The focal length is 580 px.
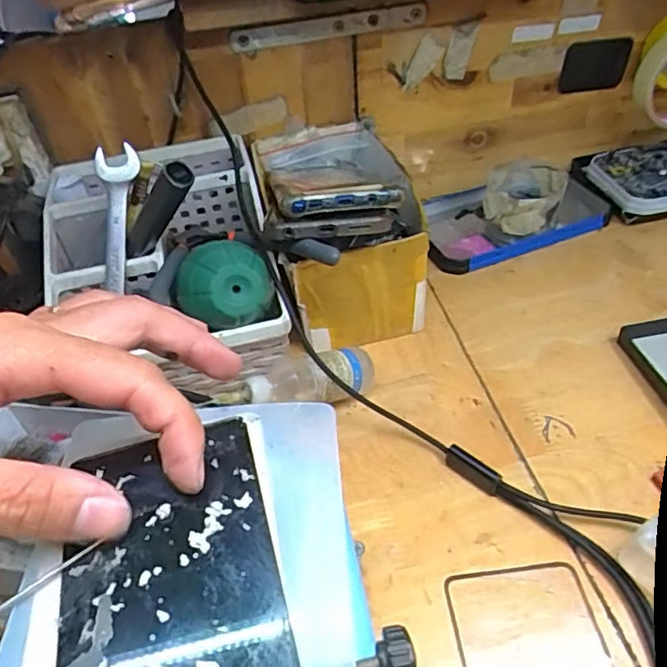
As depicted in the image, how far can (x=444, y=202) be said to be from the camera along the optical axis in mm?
554

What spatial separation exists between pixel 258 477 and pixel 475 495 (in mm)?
182

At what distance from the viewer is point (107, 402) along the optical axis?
0.649 ft

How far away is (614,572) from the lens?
0.302 metres

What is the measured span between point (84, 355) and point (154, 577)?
77 mm

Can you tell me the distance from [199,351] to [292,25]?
304 millimetres

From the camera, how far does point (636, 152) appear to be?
1.699ft

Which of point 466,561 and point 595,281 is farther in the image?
point 595,281

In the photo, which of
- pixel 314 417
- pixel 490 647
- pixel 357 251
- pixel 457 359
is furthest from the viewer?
pixel 457 359

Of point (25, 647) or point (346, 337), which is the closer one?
point (25, 647)

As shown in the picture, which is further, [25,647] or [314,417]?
[314,417]

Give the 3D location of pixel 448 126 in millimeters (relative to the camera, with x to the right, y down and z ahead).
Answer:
(104, -187, 522)

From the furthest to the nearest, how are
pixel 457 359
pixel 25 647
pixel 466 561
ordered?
pixel 457 359
pixel 466 561
pixel 25 647

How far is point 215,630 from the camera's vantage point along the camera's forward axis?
174 millimetres

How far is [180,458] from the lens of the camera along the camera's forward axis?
20.0 cm

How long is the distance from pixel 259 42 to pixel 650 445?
0.398 meters

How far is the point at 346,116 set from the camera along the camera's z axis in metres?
0.489

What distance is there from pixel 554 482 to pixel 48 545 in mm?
275

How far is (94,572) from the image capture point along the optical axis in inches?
7.53

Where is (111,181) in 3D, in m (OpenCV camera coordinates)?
(-0.143, -0.098, 0.372)

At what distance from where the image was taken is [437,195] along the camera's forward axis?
1.853ft

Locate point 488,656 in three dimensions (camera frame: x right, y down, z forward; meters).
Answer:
(0.076, 0.159, 0.284)
